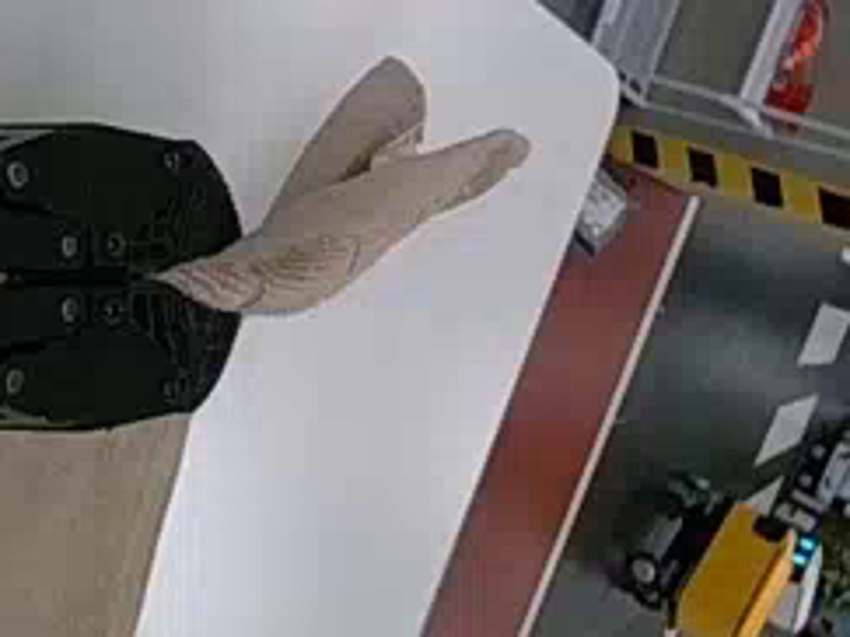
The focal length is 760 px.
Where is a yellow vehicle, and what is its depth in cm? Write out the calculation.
Position in the image: (715, 554)
Edge pixels: (651, 533), (775, 605)
Apparent size = sqrt((775 - 651)^2 + (605 - 533)^2) = 143 px
Real size: about 79.5 cm
Depth = focal length * real size / apparent size = 760 * 79.5 / 143 = 422.5 cm
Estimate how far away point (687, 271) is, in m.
3.51
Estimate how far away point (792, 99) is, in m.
1.91
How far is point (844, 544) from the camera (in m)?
8.34
